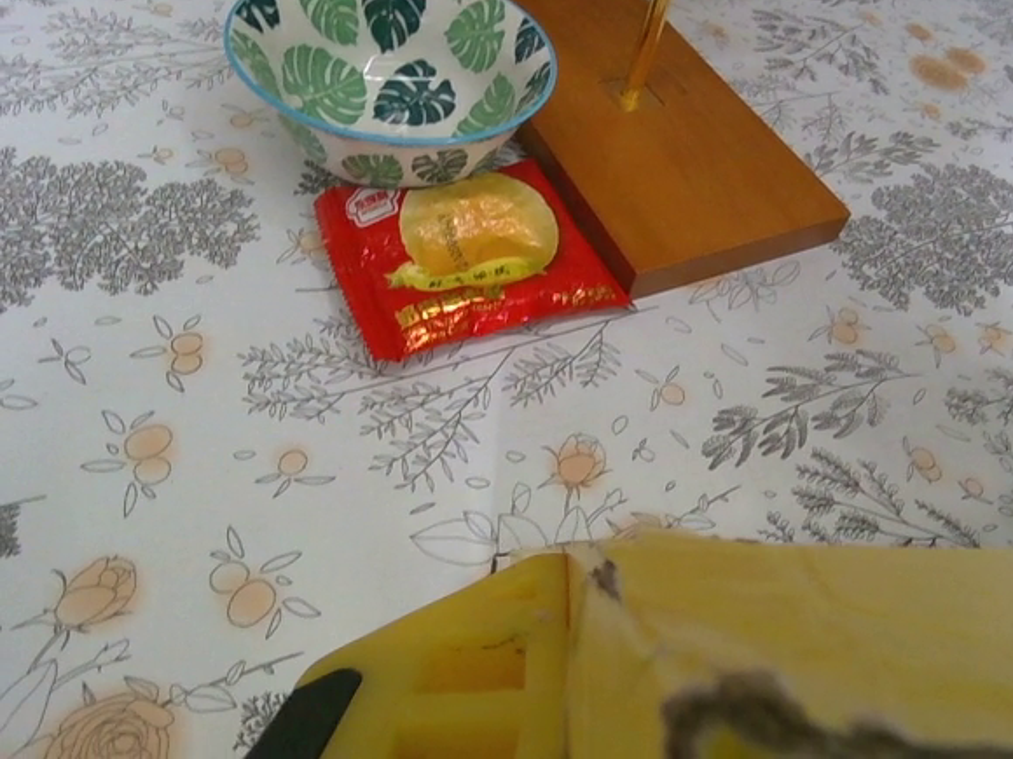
<question>If I'm looking through this camera, how far away is the leaf-patterned bowl at x=402, y=70? Answer in a sentence.</question>
<answer>The z-distance from the camera to the leaf-patterned bowl at x=402, y=70 is 311 mm.</answer>
<question>Tell me the actual length of the small red packet at x=482, y=253. Answer in a sentence.</question>
<answer>The estimated length of the small red packet at x=482, y=253 is 93 mm.</answer>
<question>Who is nearer to the camera, the orange-brown board at x=682, y=187 or the small red packet at x=482, y=253? Answer in a sentence.</question>
<answer>Between the orange-brown board at x=682, y=187 and the small red packet at x=482, y=253, the lens is nearest to the small red packet.</answer>
